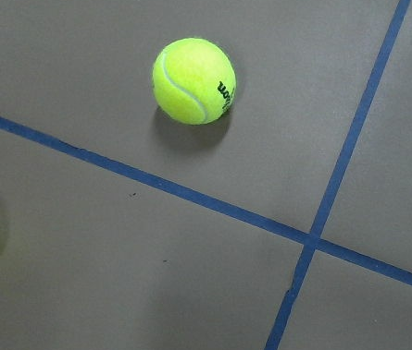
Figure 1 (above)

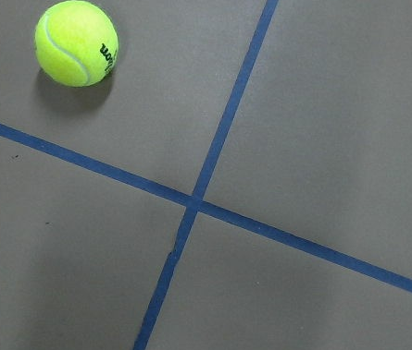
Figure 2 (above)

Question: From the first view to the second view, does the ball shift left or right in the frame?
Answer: Left

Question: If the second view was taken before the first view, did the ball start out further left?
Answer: Yes

